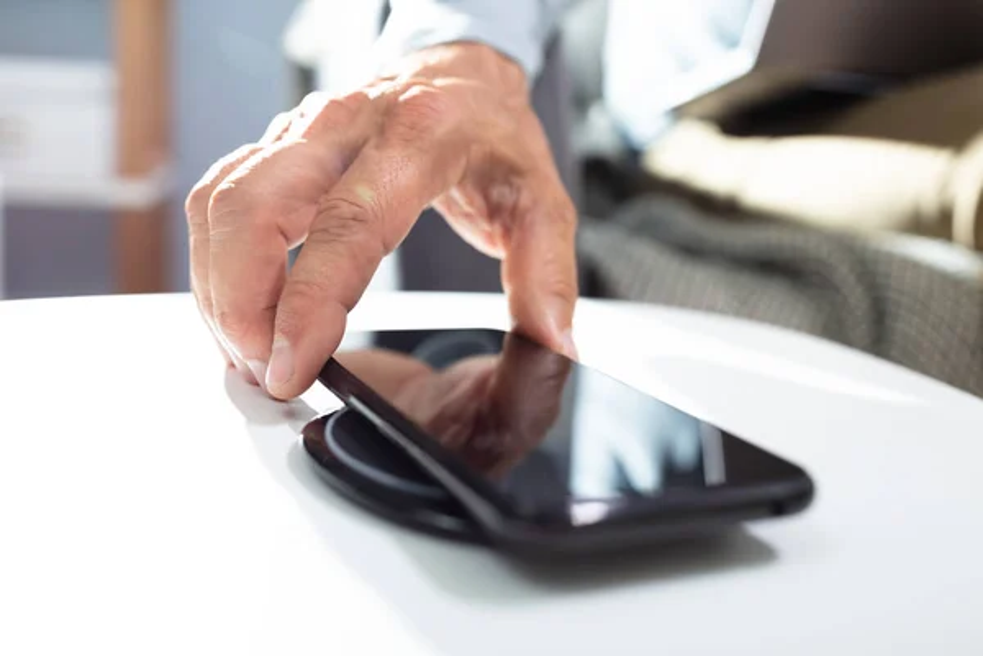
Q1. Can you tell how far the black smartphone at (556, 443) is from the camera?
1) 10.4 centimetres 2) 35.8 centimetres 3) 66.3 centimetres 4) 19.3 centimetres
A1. 2

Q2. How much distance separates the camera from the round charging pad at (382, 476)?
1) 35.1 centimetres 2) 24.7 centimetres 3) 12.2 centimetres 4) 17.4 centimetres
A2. 1

